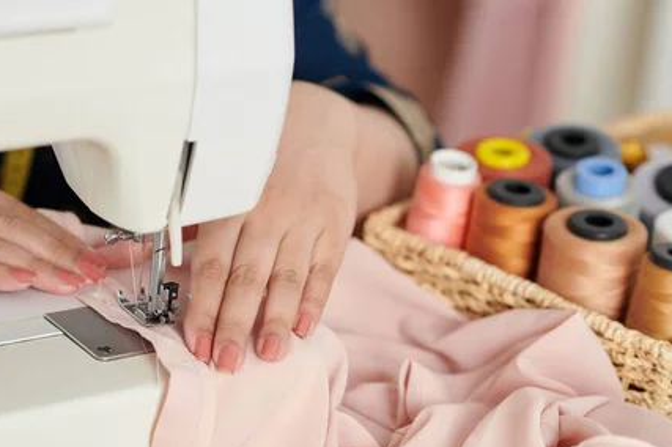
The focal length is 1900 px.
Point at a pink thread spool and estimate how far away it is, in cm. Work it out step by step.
Location: (444, 197)
Edge pixels: (432, 241), (457, 150)
Span in pixels = √((457 - 432)² + (241 - 150)²) = 94 px
Physical span ≈ 5.7 cm
Depth = focal length · physical span / span in pixels = 1900 · 5.7 / 94 = 115.2 cm
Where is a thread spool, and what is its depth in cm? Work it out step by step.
Location: (590, 257)
Edge pixels: (550, 216), (628, 295)
Span in pixels = √((628 - 550)² + (295 - 216)²) = 111 px
Physical span ≈ 6.2 cm
Depth = focal length · physical span / span in pixels = 1900 · 6.2 / 111 = 106.1 cm
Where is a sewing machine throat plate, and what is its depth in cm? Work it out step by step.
Location: (99, 334)
Edge pixels: (46, 315), (150, 353)
Span in pixels = √((150 - 46)² + (353 - 315)²) = 111 px
Physical span ≈ 5.6 cm
Depth = focal length · physical span / span in pixels = 1900 · 5.6 / 111 = 95.9 cm
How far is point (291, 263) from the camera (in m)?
1.02
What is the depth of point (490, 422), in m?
0.94
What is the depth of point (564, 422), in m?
0.95
